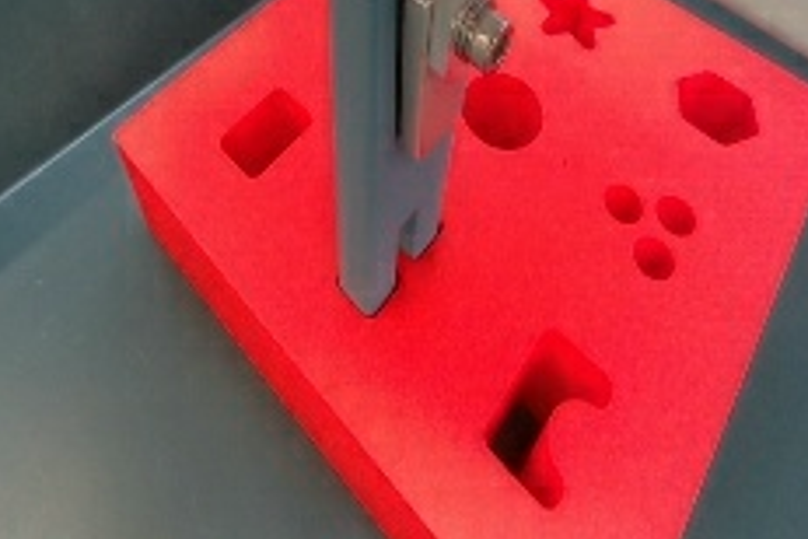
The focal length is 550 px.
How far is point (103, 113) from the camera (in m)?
0.30
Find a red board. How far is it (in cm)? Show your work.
Location: (690, 194)
Endpoints: (313, 433), (776, 71)
Size in the image = √((776 − 313)² + (433 − 71)²) = 588 px
True size ≈ 24.1 cm
Distance = focal length × true size ÷ size in the image = 550 × 24.1 ÷ 588 = 22.5 cm
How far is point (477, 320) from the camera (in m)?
0.19
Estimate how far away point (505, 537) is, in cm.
15.8
